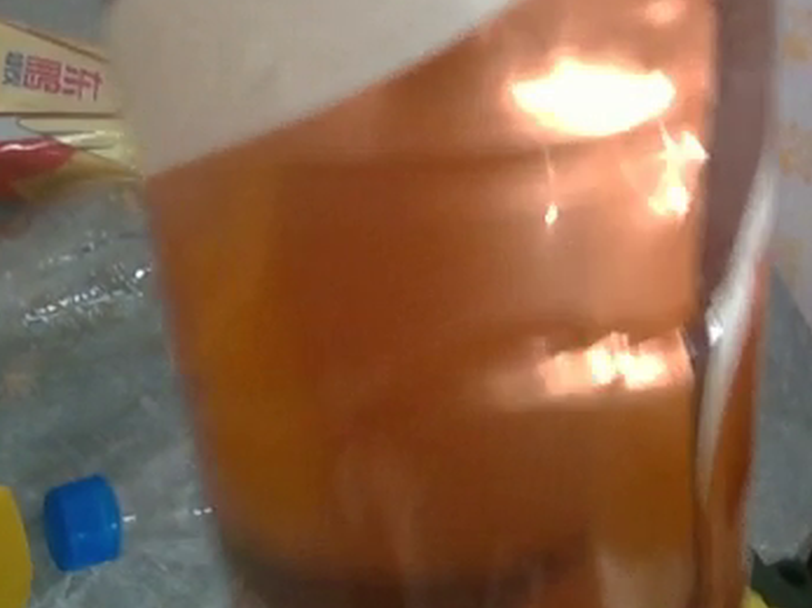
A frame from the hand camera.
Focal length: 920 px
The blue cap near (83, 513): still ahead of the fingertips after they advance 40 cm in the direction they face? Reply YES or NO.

NO.

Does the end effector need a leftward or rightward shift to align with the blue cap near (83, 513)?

Left.

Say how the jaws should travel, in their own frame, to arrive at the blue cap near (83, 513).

Left: 13.6 cm, down: 16.6 cm and forward: 16.3 cm.

